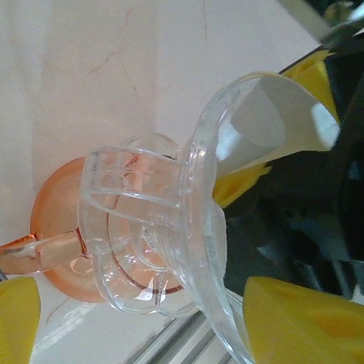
How far are the gripper fingertips from the orange cup at x=58, y=215?
Answer: roughly 5.9 in
How big is the gap between the gripper tips and the white coffee filter at x=269, y=114?
Answer: roughly 3.5 in
